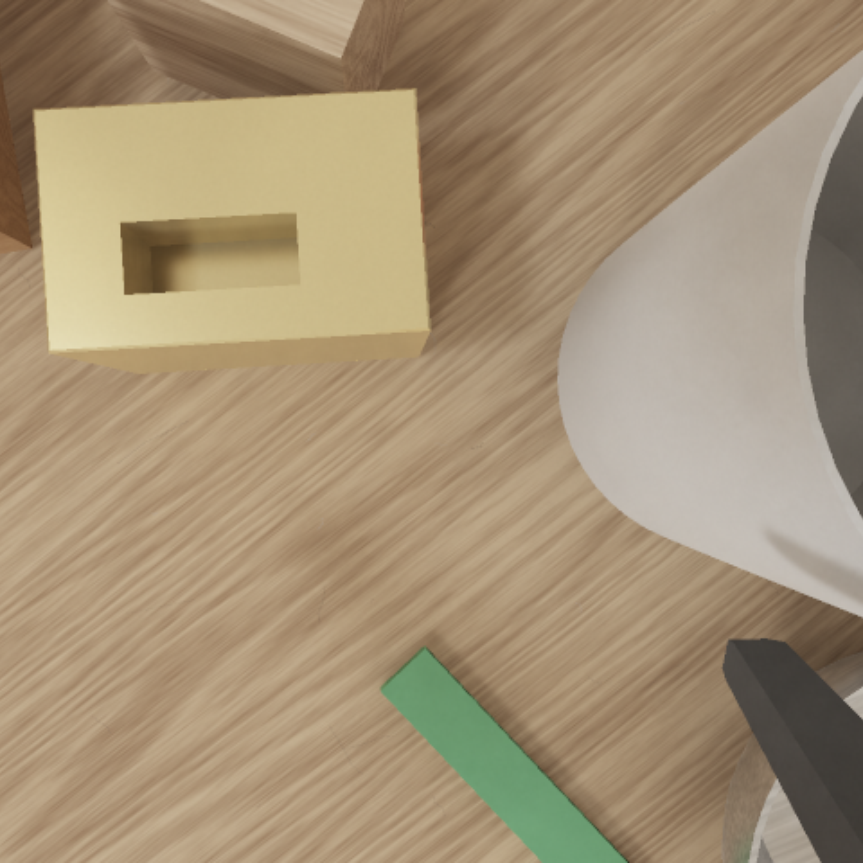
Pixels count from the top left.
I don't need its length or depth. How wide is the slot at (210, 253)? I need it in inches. 0.5 inches
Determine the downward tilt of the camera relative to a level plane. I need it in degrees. 87 deg
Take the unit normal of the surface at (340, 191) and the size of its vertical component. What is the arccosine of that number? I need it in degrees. 0 deg
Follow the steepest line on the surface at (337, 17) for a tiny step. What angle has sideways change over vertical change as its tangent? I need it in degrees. 90 deg
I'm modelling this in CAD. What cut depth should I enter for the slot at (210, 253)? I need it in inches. 0.7 inches
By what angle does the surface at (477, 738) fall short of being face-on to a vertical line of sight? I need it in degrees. 0 deg
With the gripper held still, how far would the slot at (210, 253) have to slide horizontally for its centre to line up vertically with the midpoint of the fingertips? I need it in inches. 2.6 inches
